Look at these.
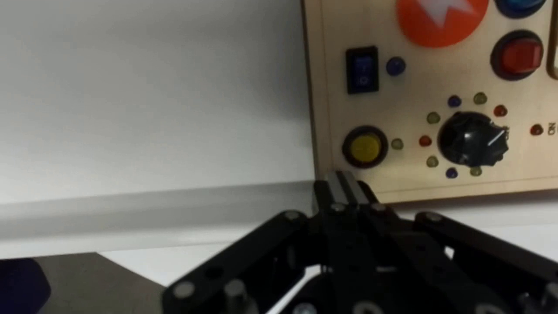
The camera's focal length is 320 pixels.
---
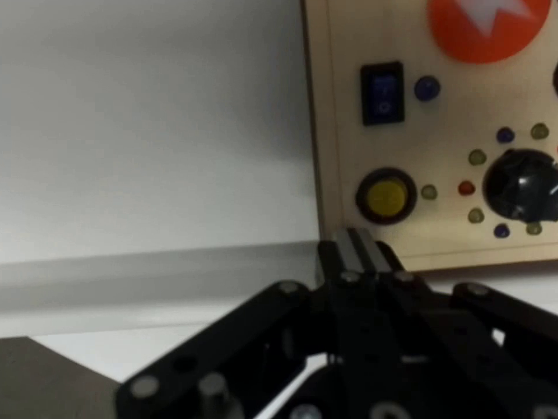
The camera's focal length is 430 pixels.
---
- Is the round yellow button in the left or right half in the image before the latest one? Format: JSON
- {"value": "right"}
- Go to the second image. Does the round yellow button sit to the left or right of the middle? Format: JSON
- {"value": "right"}
